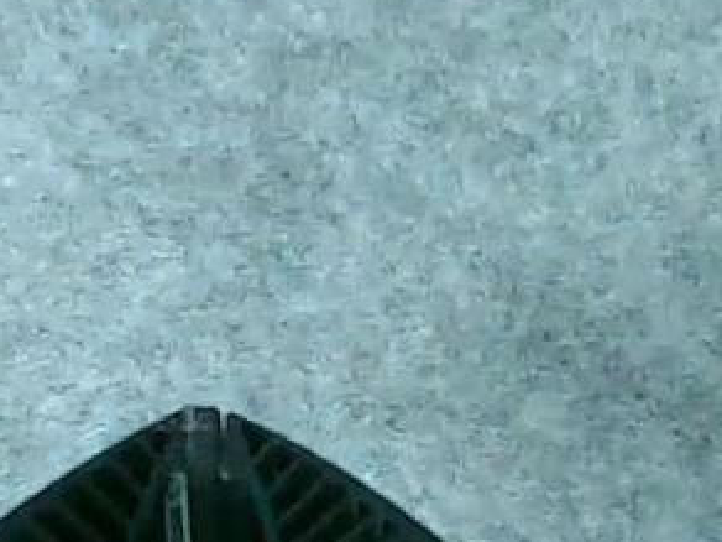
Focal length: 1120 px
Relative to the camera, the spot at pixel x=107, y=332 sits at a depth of 22 cm.
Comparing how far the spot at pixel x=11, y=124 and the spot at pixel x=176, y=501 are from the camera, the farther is the spot at pixel x=11, y=124.
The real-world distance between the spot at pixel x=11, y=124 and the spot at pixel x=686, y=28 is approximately 13 cm.
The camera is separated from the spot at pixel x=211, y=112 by 21 cm.
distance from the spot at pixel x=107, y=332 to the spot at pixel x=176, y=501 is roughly 10 cm
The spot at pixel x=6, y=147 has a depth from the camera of 21 cm.
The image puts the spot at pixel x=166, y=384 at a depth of 22 cm.
